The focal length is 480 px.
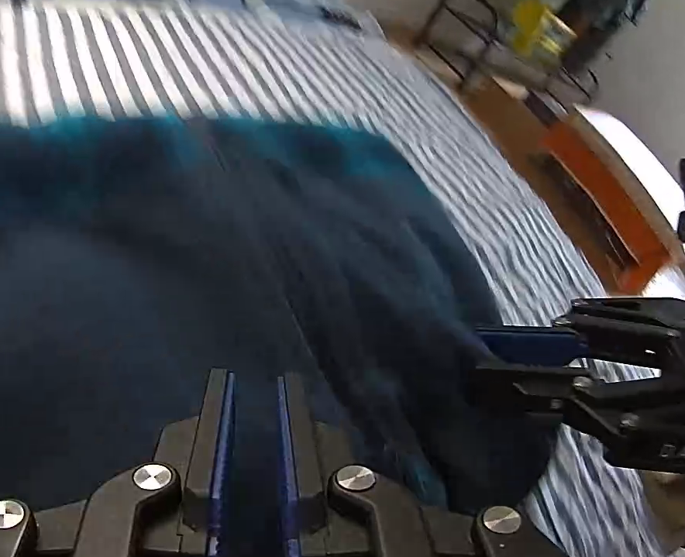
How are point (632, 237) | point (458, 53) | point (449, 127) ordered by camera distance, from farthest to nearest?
point (458, 53) > point (632, 237) > point (449, 127)

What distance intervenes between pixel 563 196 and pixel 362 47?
158.4cm

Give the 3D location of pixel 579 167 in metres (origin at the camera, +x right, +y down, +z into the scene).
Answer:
(1.050, -0.464, 1.879)

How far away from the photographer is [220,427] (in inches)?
3.80

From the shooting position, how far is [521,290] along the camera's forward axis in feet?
1.437

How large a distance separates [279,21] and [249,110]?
0.961 ft

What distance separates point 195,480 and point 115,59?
15.54 inches

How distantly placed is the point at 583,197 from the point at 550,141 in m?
0.291

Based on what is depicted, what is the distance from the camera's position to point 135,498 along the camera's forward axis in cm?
6.8

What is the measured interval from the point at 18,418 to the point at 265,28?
555 millimetres

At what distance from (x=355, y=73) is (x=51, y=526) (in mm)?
617

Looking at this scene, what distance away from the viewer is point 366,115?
0.523m

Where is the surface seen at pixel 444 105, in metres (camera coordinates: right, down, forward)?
(0.161, -0.255, 0.681)

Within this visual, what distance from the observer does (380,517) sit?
2.80 inches

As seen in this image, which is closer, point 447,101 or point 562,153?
point 447,101

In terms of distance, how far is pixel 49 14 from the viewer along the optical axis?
0.347 m

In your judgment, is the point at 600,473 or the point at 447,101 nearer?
the point at 600,473

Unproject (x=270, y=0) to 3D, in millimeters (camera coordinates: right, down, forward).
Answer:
(-99, -449, 679)

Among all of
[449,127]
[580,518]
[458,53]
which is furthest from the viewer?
[458,53]

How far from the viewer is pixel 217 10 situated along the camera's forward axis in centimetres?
53.8

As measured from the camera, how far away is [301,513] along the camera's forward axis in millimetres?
74

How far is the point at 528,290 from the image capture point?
1.465 feet

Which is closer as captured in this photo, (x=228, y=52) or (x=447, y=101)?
(x=228, y=52)
